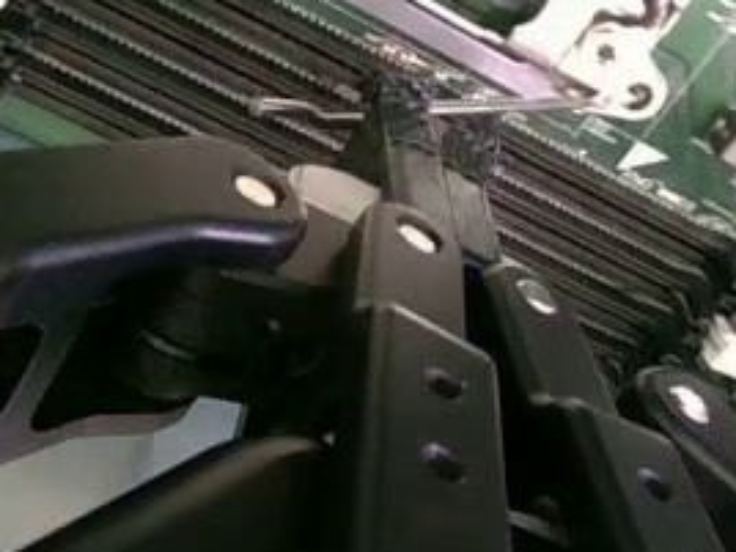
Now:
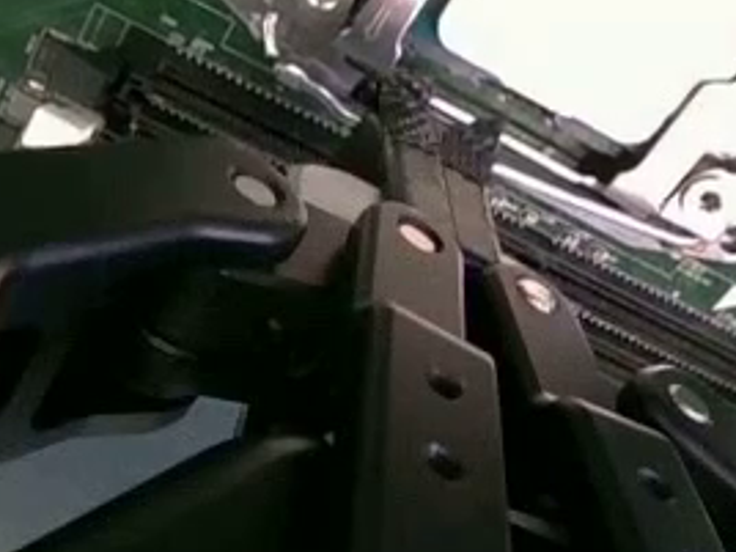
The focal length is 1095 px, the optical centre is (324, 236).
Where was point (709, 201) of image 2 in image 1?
[605, 54]
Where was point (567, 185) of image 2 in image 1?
[471, 39]
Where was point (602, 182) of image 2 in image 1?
[503, 36]
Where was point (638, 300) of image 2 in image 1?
[545, 157]
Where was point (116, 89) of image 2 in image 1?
out of view
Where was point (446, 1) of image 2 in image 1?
out of view
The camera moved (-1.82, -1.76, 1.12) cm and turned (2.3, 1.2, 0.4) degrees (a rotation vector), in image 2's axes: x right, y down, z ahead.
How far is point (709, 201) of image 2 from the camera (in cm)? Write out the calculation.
Same point in image 1: (605, 54)
Lens distortion: small
Corrected for the turn = (605, 54) rotated by (-2.3, -1.2, -0.4) degrees = (578, 98)
Parallax in x = 578 - 709 = -131 px
Pixels from centre = 578 - 324 = 254 px
Depth = (focal length × move right - pixels from centre × move ahead) / parallax = (1095 × (-1.82) - 254 × 1.12) / (-131) = (-1992.9 - 284.48) / (-131) = -2277.38 / (-131) = 17.4 cm
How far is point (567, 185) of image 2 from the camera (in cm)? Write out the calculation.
Same point in image 1: (471, 39)
Lens distortion: small
Corrected for the turn = (471, 39) rotated by (-2.3, -1.2, -0.4) degrees = (446, 84)
Parallax in x = 446 - 567 = -121 px
Pixels from centre = 446 - 324 = 122 px
Depth = (focal length × move right - pixels from centre × move ahead) / parallax = (1095 × (-1.82) - 122 × 1.12) / (-121) = (-1992.9 - 136.64) / (-121) = -2129.54 / (-121) = 17.6 cm
